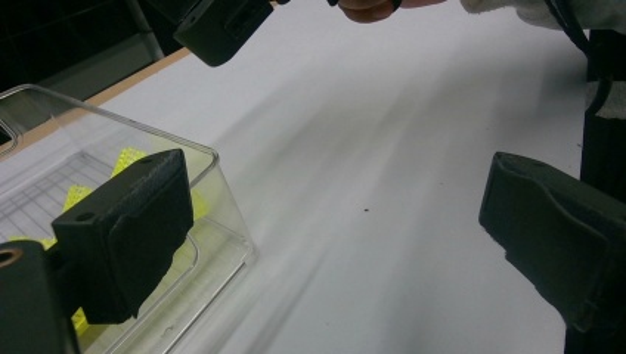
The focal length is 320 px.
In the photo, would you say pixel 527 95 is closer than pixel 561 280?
No

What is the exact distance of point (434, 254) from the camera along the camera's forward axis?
18.0 cm

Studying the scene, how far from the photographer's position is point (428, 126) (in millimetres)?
270

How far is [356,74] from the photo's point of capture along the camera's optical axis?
1.197ft

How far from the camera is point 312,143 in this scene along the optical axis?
0.277 m

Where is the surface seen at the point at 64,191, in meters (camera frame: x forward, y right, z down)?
(0.282, -0.220, 0.013)

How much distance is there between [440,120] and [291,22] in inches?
14.94

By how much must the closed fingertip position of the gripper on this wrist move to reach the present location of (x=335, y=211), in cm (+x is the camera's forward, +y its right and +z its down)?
(10.3, 0.6, 1.7)

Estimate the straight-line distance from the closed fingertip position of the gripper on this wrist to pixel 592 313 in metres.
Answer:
0.070

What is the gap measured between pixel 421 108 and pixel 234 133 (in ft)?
0.585

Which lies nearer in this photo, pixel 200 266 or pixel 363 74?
pixel 200 266

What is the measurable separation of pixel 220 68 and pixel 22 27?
136.8cm

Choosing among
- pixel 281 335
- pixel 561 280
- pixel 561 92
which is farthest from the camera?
pixel 561 92

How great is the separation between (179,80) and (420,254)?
0.393 metres

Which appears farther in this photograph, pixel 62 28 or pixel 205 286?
pixel 62 28

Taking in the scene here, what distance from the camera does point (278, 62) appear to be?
0.428m

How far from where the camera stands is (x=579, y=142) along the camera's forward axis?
22.8 cm

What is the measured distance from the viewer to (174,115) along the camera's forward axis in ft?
1.174

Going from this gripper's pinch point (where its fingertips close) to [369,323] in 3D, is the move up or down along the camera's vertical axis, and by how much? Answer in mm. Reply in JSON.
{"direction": "down", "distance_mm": 66}

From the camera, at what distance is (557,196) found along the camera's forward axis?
0.070 metres

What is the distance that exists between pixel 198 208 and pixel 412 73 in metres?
0.288

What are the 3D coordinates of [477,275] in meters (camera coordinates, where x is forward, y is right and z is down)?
(0.167, 0.087, 0.052)

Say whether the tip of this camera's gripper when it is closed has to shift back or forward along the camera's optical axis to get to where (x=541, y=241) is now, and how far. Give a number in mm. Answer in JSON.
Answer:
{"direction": "back", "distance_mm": 38}

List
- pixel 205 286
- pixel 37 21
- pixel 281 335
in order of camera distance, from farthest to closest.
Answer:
pixel 37 21, pixel 205 286, pixel 281 335

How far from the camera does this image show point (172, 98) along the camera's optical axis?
0.396 metres

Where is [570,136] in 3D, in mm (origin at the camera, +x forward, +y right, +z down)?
(234, 191, -30)

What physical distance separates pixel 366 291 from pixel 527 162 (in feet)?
0.367
